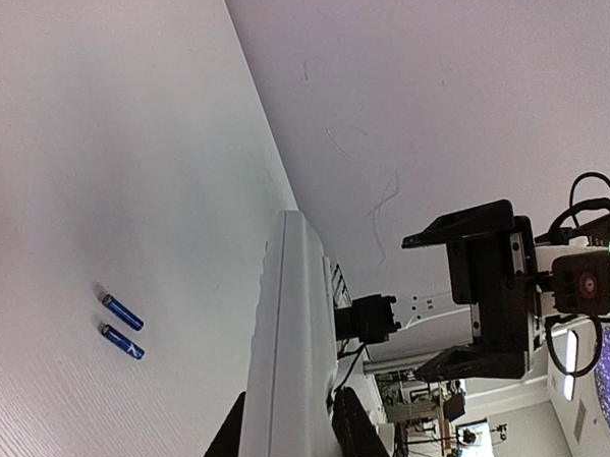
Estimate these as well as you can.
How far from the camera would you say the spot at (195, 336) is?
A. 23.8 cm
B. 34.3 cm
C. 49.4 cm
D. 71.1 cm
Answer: B
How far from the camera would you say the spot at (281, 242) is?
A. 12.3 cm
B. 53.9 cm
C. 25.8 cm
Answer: A
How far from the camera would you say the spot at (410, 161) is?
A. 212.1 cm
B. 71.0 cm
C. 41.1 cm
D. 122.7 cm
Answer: B
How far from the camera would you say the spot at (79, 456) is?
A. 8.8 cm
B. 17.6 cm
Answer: B
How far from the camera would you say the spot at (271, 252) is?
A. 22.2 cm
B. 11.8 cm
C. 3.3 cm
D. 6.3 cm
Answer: B
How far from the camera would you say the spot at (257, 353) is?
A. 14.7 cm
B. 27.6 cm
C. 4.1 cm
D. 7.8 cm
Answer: D
